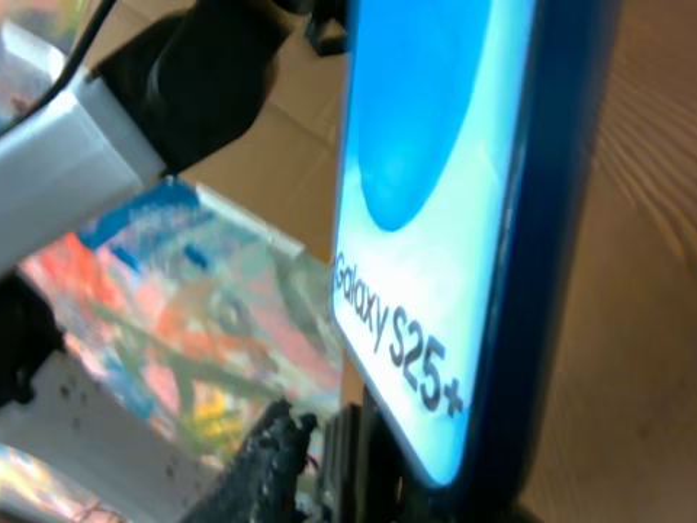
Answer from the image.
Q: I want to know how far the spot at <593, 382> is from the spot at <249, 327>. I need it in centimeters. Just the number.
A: 80.1
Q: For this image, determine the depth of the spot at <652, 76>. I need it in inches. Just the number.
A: 18.5
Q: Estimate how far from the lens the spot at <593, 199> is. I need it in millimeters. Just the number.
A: 450
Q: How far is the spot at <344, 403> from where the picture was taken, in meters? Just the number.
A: 0.659
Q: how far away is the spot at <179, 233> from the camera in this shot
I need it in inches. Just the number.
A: 35.9
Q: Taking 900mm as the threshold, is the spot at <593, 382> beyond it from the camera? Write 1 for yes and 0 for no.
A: 0
